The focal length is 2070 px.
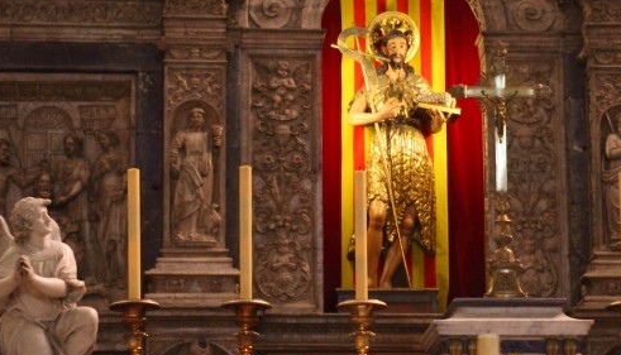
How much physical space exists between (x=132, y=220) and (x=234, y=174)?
3.05 metres

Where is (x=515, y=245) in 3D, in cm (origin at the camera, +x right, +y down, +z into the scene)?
(152, 51, 1536)

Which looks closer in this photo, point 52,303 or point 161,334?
point 52,303

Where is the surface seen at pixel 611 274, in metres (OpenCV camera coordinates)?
(2.20, 0.71, 15.06)

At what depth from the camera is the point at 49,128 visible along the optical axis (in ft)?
51.3

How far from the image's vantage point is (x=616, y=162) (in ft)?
50.2

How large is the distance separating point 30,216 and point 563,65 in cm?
537

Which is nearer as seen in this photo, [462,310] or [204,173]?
[462,310]

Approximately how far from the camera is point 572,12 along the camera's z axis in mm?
15885

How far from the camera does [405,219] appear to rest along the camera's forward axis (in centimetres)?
1533

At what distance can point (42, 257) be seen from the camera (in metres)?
11.8

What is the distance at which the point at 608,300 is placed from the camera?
591 inches

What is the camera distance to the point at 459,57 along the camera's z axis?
16.3 m

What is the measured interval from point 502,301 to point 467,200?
4553 mm

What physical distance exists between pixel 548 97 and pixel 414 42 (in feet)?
3.83

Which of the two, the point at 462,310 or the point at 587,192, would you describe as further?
the point at 587,192

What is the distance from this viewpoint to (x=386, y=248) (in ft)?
50.2

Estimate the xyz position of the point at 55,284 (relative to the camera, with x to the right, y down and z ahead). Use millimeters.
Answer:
(-1417, 598, 11598)

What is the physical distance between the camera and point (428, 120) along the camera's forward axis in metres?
15.6

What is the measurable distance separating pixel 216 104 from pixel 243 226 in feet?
10.3

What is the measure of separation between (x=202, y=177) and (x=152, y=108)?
0.71 meters
